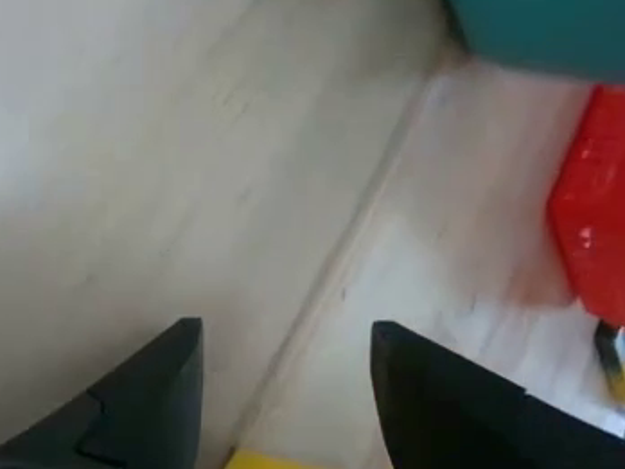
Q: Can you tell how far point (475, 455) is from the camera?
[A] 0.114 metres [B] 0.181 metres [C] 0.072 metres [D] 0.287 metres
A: [C] 0.072 metres
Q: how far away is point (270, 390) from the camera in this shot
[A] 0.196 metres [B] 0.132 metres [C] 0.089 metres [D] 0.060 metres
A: [B] 0.132 metres
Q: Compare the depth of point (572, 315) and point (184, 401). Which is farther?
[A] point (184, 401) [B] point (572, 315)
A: [B] point (572, 315)
